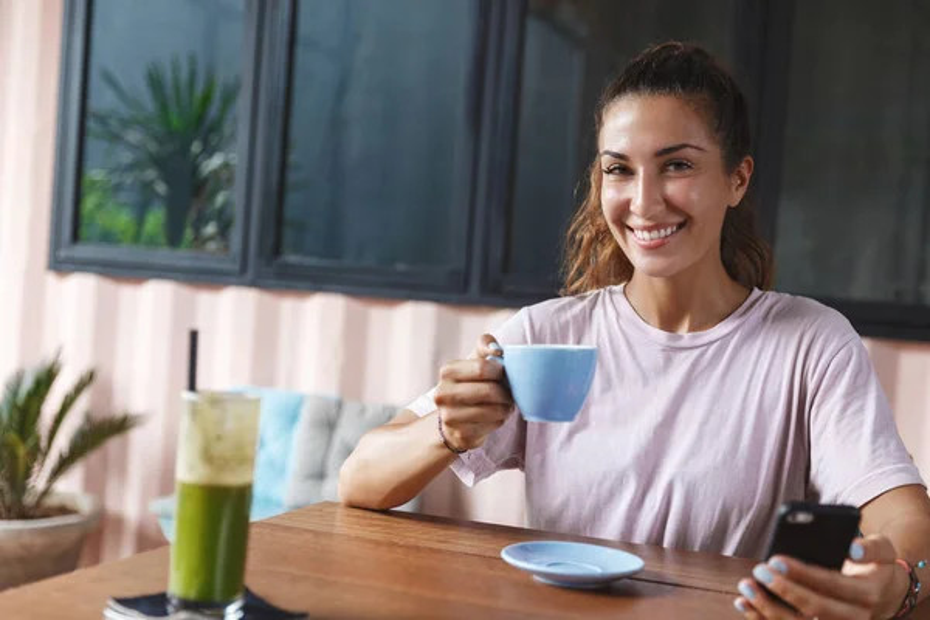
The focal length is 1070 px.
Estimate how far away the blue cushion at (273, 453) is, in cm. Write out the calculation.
Endpoints: (272, 388), (282, 512)
True size ≈ 36.3 cm
Size in pixels = √((282 − 272)² + (512 − 388)²) = 124 px
Distance = focal length × true size / size in pixels = 1070 × 36.3 / 124 = 313.2 cm
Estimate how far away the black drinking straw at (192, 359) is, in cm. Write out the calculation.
Endpoints: (193, 328), (191, 391)
True size ≈ 6.1 cm
Size in pixels = √((193 − 191)² + (391 − 328)²) = 63 px
Distance = focal length × true size / size in pixels = 1070 × 6.1 / 63 = 103.6 cm
